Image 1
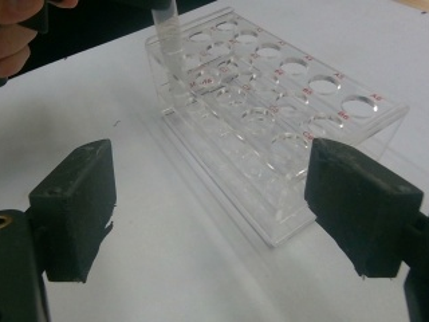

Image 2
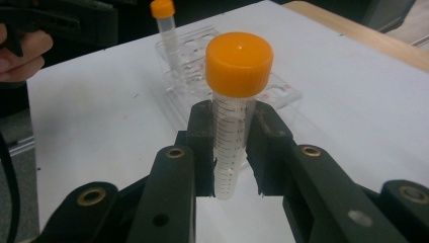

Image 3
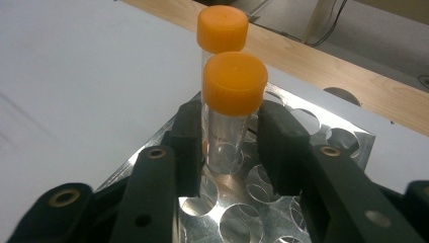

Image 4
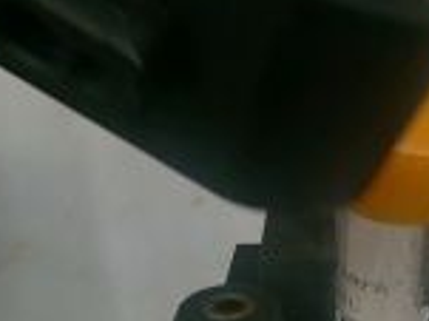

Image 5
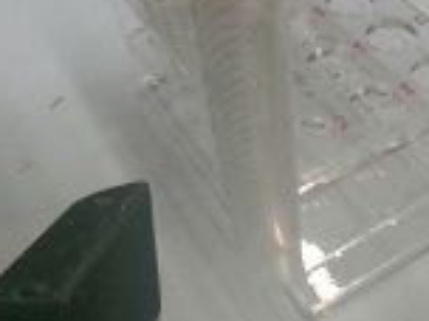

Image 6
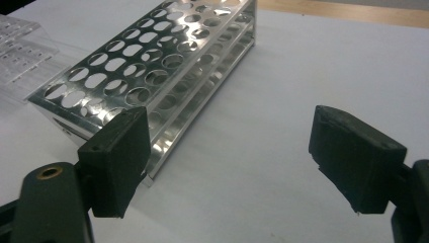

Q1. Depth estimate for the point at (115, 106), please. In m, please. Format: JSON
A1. {"estimate_m": 0.164}

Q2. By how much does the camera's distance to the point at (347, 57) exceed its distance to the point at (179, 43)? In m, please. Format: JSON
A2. {"estimate_m": 0.080}

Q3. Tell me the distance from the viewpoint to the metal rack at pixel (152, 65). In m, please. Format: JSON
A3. {"estimate_m": 0.189}

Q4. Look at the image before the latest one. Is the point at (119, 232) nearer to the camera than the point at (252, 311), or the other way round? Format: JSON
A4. {"estimate": "point at (119, 232)"}

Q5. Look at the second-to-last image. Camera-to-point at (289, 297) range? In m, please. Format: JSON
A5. {"estimate_m": 0.222}

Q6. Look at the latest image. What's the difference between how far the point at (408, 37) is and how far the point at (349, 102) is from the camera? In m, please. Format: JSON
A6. {"estimate_m": 0.055}

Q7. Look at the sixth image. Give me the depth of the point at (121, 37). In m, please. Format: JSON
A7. {"estimate_m": 0.226}

